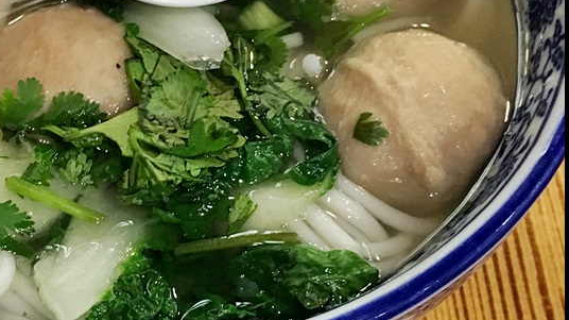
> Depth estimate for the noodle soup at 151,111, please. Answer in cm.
25.2
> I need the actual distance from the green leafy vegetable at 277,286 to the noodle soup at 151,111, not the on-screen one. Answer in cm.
4.6
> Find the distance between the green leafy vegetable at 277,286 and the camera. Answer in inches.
9.5
